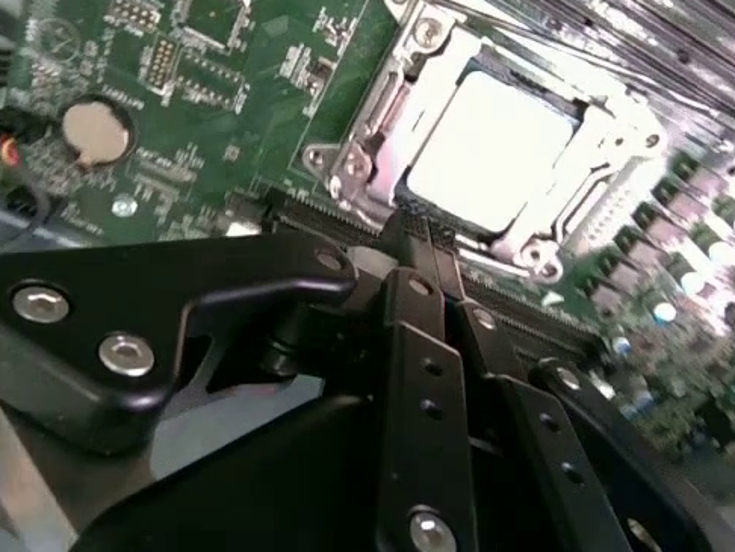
**Question:** Say the depth of pixel (619, 223).
A) 21.0 centimeters
B) 44.2 centimeters
**Answer:** A

**Question:** Say the depth of the green motherboard at (191, 32).
A) 17.9 centimeters
B) 8.2 centimeters
**Answer:** A

**Question:** Say the depth of pixel (248, 245).
A) 10.4 centimeters
B) 5.2 centimeters
**Answer:** A

